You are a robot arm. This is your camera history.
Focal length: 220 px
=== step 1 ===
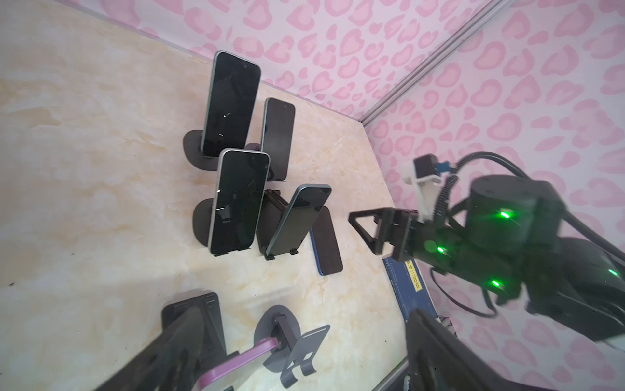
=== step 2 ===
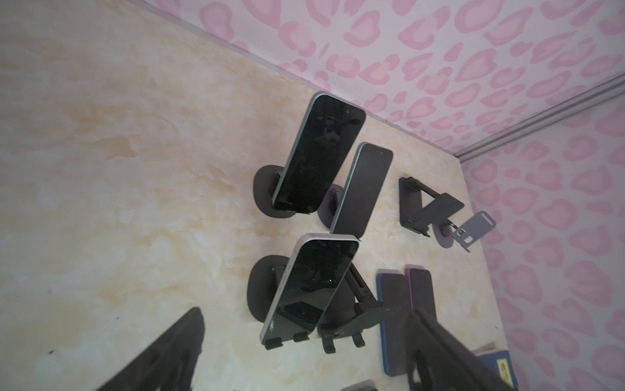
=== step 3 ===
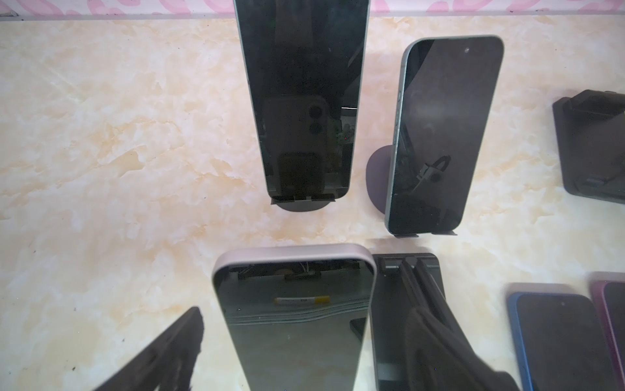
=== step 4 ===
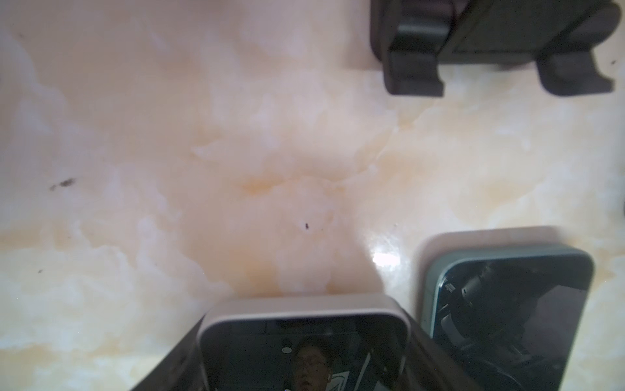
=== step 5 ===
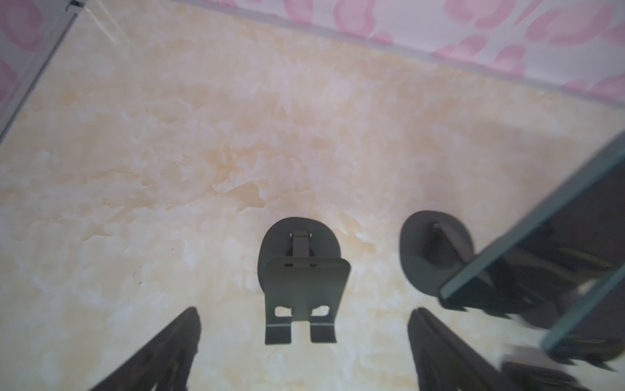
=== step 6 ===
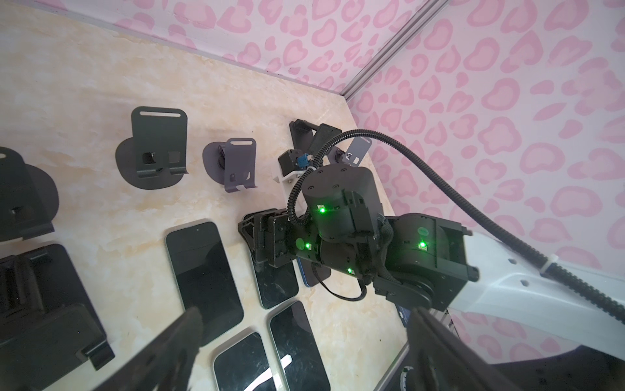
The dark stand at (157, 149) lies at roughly 27.5 cm from the camera.
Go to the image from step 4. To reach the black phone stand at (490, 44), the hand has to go right.
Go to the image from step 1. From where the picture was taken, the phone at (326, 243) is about 49.2 cm away.
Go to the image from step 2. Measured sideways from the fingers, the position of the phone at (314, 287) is 1.3 cm right.
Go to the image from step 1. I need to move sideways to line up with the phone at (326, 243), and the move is 5.5 cm right.
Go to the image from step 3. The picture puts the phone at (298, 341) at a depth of 11.6 cm.
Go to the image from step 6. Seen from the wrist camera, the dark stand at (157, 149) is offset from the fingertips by 18.1 cm left.
